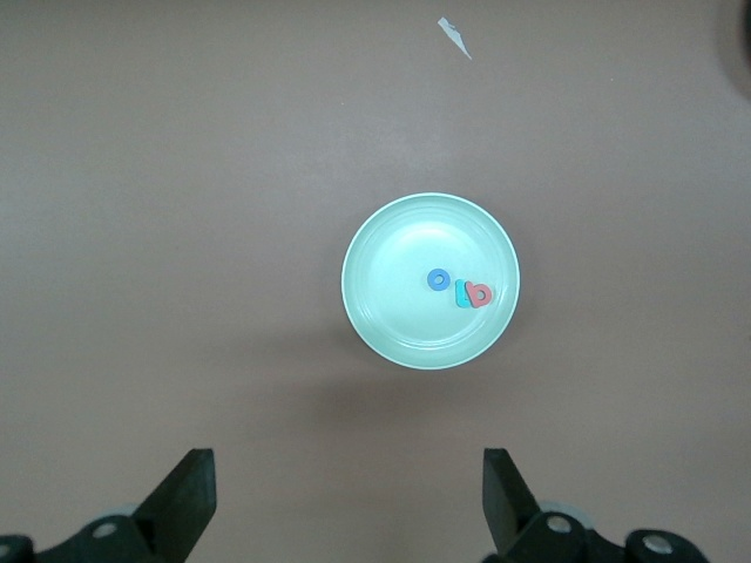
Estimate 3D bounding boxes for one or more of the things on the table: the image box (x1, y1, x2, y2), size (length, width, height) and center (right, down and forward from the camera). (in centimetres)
1. mint green plate: [341, 194, 520, 369], [19.2, 19.1, 2.2], [6.1, 0.1, 51.7] cm

